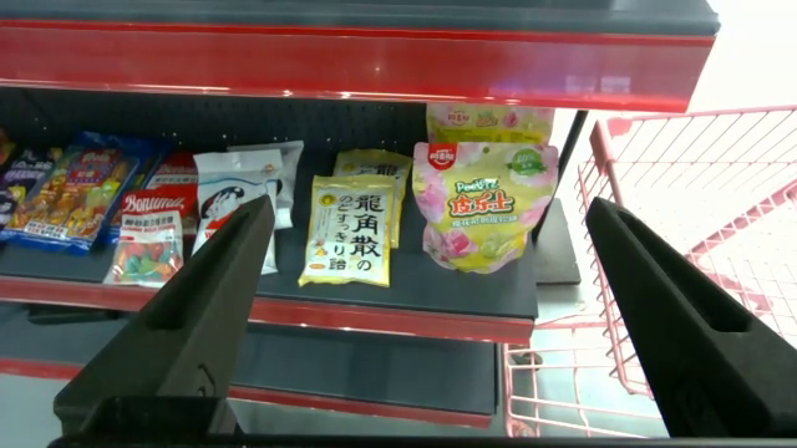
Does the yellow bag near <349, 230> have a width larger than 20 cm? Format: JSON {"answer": false}
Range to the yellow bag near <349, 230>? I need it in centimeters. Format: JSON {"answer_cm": 62.4}
